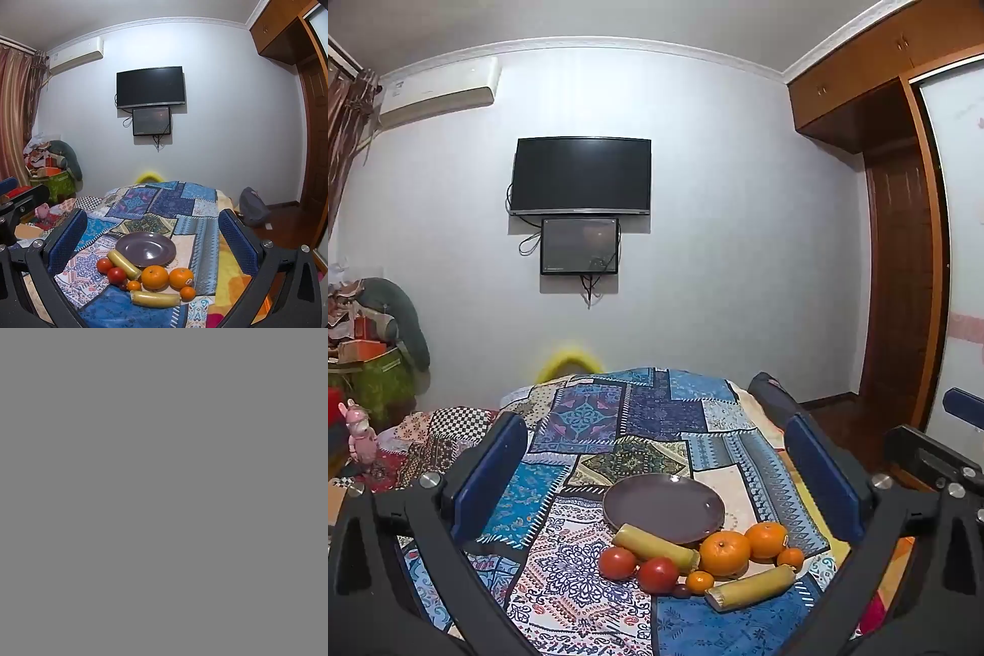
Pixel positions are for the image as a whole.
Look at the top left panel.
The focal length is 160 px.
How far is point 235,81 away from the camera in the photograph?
57.76 inches

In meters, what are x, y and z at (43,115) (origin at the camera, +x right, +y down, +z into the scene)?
(-1.713, -0.723, 1.683)

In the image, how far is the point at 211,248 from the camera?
42.1cm

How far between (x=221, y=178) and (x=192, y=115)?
0.76 m

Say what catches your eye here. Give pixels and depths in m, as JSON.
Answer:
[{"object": "smooth round oranges", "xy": [154, 277], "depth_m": 0.294}, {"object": "glossy yellow wrapped cylinder", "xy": [155, 298], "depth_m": 0.236}, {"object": "round purple ceramic plate", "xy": [145, 248], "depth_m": 0.461}]

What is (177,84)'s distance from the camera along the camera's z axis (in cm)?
146.7

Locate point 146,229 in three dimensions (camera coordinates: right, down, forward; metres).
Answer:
(-0.068, 0.258, 0.578)

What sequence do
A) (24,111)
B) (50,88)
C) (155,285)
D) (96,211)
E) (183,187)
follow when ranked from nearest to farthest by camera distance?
(155,285), (96,211), (183,187), (24,111), (50,88)

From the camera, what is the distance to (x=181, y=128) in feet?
5.26

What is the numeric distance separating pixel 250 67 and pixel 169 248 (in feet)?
6.63

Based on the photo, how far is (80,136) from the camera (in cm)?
169.4

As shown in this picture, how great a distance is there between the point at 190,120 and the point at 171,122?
20.1 cm

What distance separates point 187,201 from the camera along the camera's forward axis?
77.4 cm

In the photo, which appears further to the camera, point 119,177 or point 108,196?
point 119,177

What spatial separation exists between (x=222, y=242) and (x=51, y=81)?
2608 millimetres

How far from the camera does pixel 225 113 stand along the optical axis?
1.54 meters

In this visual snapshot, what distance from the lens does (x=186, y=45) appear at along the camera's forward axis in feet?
4.70

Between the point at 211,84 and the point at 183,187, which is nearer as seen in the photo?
the point at 183,187
